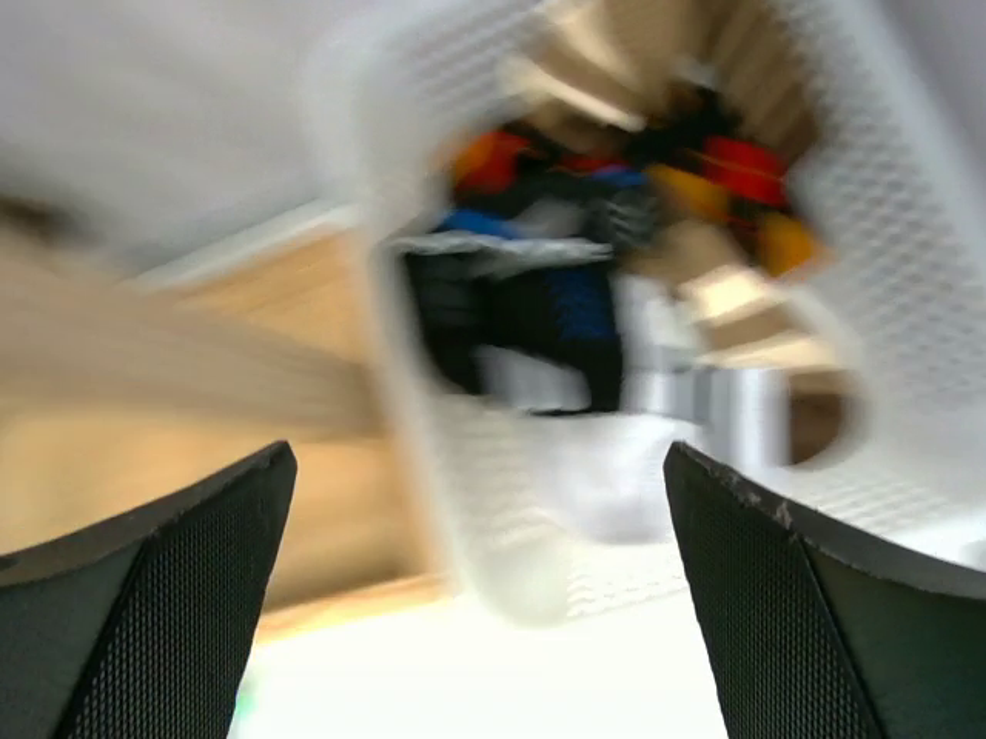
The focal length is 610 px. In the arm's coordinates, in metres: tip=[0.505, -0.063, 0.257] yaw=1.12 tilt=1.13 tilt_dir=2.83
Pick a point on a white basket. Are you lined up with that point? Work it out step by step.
White basket: at (402, 80)
Going straight down, the gripper lands at: (584, 492)
Error right in the picture ≈ -0.090 m
Error up in the picture ≈ 0.239 m
Picture right, in the arm's axes = (cos(yaw), sin(yaw)) = (cos(1.12), sin(1.12)) = (0.436, 0.900)
Picture up, in the arm's axes = (-sin(yaw), cos(yaw)) = (-0.900, 0.436)
Move = error right × picture right + error up × picture up = -0.090 × (0.436, 0.900) + 0.239 × (-0.900, 0.436) = (-0.254, 0.023) m
Target = tip + move = (0.505, -0.063) + (-0.254, 0.023) = (0.251, -0.040) m
Length of the move = √((-0.254)² + 0.023²) = 0.255 m
Lined up (within 0.02 m)? 0.255 ≥ 0.02, so no
